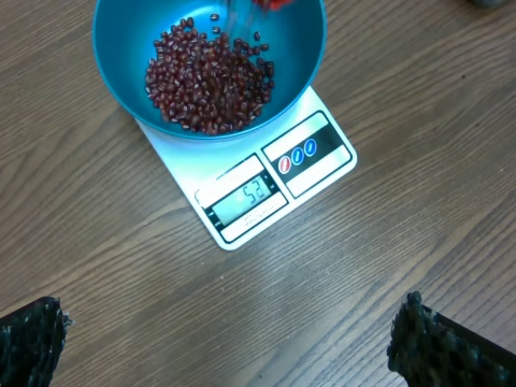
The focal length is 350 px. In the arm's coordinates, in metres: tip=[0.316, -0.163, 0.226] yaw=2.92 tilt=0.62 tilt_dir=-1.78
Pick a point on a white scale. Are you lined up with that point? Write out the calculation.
White scale: at (251, 175)
Going straight down, the gripper lands at: (236, 272)
Gap right in the picture ≈ 0.012 m
Gap up in the picture ≈ 0.087 m
Picture right, in the arm's axes = (cos(yaw), sin(yaw)) = (cos(2.92), sin(2.92)) = (-0.976, 0.220)
Picture up, in the arm's axes = (-sin(yaw), cos(yaw)) = (-0.220, -0.976)
Move = gap right × picture right + gap up × picture up = 0.012 × (-0.976, 0.220) + 0.087 × (-0.220, -0.976) = (-0.031, -0.082) m
Target = tip + move = (0.316, -0.163) + (-0.031, -0.082) = (0.285, -0.245) m
Distance to move = √((-0.031)² + (-0.082)²) = 0.088 m
Lined up (within 0.02 m)? 0.088 ≥ 0.02, so no
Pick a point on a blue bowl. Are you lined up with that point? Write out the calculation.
Blue bowl: at (131, 22)
Going straight down, the gripper lands at: (236, 272)
Gap right in the picture ≈ -0.087 m
Gap up in the picture ≈ 0.205 m
Picture right, in the arm's axes = (cos(yaw), sin(yaw)) = (cos(2.92), sin(2.92)) = (-0.976, 0.220)
Picture up, in the arm's axes = (-sin(yaw), cos(yaw)) = (-0.220, -0.976)
Move = gap right × picture right + gap up × picture up = -0.087 × (-0.976, 0.220) + 0.205 × (-0.220, -0.976) = (0.040, -0.219) m
Target = tip + move = (0.316, -0.163) + (0.040, -0.219) = (0.356, -0.382) m
Distance to move = √(0.040² + (-0.219)²) = 0.223 m
Lined up (within 0.02 m)? 0.223 ≥ 0.02, so no
